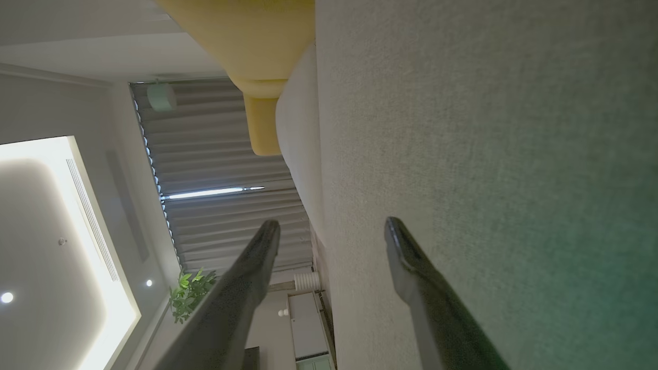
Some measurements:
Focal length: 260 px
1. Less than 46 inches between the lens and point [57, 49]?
no
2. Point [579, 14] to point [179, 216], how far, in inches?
It comes to 167.3 inches.
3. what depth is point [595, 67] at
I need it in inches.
Around 2.5 inches.
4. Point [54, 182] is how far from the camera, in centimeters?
The camera is 216.9 centimeters from point [54, 182].
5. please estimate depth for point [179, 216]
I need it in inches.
144.0 inches or so.
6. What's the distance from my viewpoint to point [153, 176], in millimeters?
That's 3434 millimeters.
